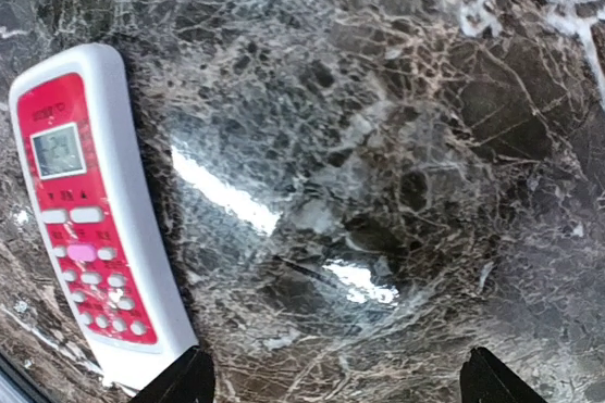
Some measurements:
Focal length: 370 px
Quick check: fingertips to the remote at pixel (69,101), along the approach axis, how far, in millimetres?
30 mm

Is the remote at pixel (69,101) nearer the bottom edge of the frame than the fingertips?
No

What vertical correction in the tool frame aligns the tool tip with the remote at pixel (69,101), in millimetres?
Up: 70 mm

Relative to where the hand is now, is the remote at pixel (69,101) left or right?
Left

